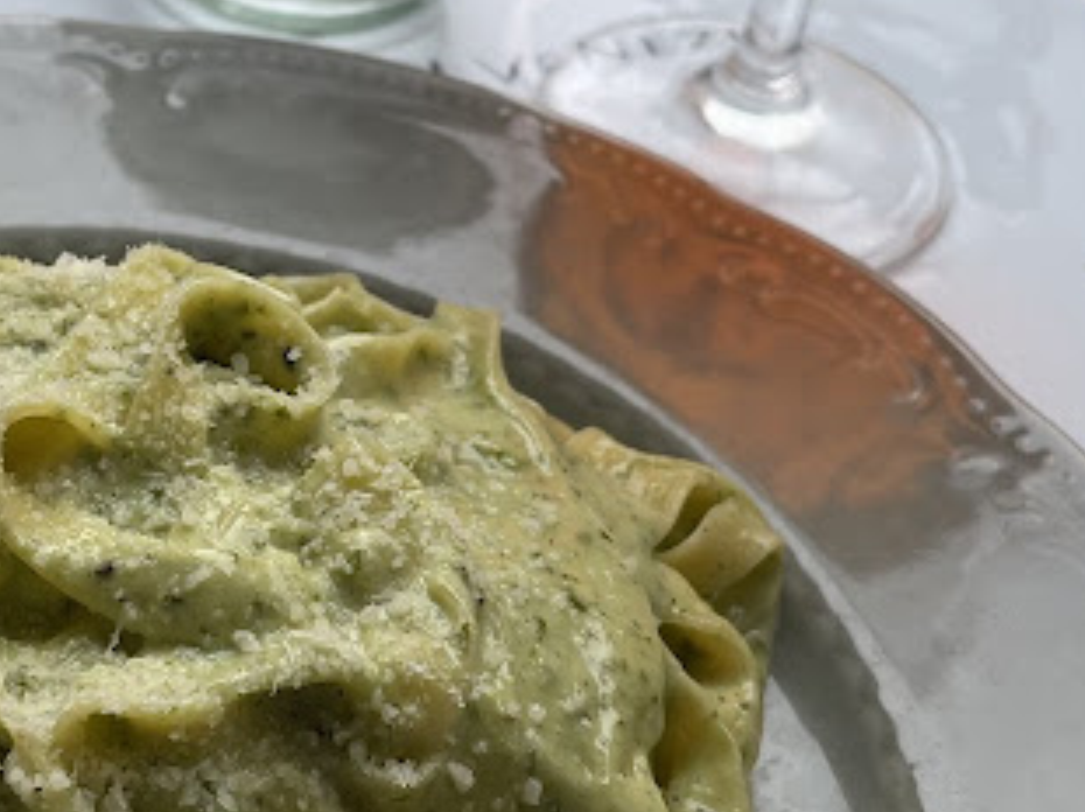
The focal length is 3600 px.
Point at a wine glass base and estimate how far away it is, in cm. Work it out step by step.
Location: (768, 152)
Opposite edges: (558, 54), (950, 201)
Apparent size = √((950 − 558)² + (201 − 54)²) = 419 px
Real size ≈ 6.1 cm
Depth = focal length × real size ÷ apparent size = 3600 × 6.1 ÷ 419 = 52.4 cm
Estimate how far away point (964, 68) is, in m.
0.546
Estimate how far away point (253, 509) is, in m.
0.408
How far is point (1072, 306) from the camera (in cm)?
50.0
